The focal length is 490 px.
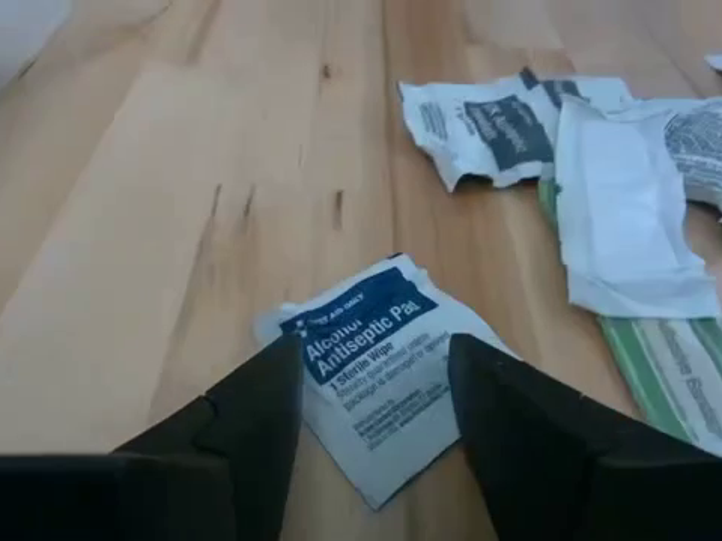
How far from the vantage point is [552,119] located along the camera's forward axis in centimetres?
17.0

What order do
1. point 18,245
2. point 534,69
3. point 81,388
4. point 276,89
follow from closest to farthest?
point 81,388, point 18,245, point 276,89, point 534,69

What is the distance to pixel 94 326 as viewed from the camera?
0.115m

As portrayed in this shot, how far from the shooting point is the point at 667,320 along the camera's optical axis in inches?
4.90

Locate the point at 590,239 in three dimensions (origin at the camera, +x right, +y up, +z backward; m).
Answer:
(0.063, 0.009, -0.138)

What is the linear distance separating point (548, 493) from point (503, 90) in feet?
0.489

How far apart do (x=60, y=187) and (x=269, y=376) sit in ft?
0.354

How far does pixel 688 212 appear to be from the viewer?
15.4 cm

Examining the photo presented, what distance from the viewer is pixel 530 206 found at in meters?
0.152

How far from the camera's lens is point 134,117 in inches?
6.57

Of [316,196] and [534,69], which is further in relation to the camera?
[534,69]

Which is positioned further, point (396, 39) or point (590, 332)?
point (396, 39)

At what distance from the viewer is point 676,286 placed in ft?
0.424

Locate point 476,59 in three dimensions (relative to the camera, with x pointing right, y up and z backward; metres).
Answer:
(0.048, 0.088, -0.205)

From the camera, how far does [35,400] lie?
0.103 m

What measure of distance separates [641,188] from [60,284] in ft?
0.545

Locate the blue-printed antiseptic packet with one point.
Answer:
(367, 368)
